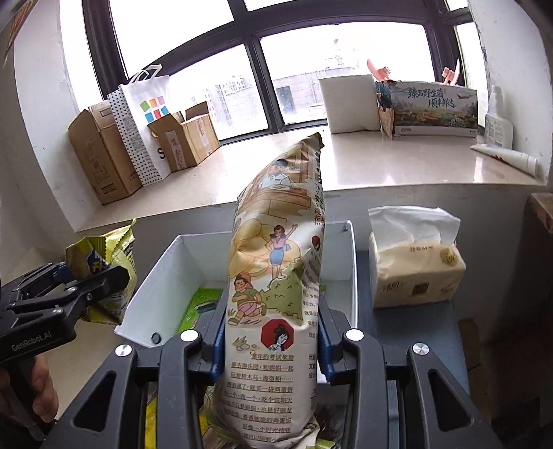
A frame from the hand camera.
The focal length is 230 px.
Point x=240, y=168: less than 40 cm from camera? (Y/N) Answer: N
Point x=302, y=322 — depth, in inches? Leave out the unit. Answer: 3.0
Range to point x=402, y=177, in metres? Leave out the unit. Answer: 0.337
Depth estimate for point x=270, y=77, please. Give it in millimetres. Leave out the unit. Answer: 733
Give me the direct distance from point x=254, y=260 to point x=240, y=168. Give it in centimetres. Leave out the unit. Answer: 51.0
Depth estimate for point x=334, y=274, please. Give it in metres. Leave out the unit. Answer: 0.334
